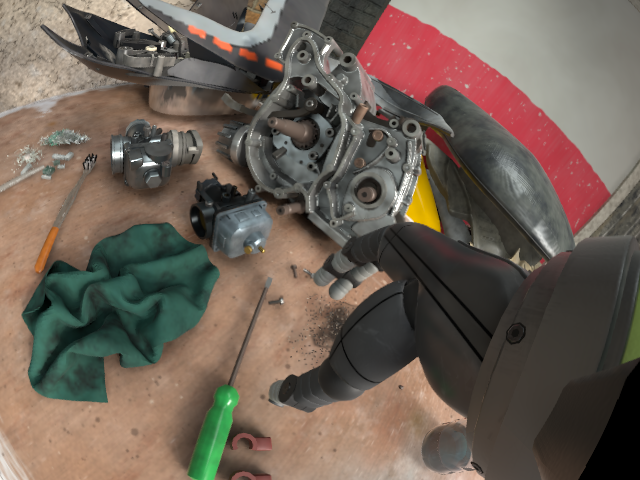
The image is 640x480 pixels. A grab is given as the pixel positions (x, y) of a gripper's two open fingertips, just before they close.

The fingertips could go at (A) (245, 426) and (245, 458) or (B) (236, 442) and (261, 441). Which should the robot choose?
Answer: A

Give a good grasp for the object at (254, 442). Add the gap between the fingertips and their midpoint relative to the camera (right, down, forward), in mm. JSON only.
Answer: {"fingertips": [[220, 441], [276, 441]], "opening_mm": 45, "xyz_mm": [-54, 154, 161]}

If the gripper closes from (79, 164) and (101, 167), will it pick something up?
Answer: Yes

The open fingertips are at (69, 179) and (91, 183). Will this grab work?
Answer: No

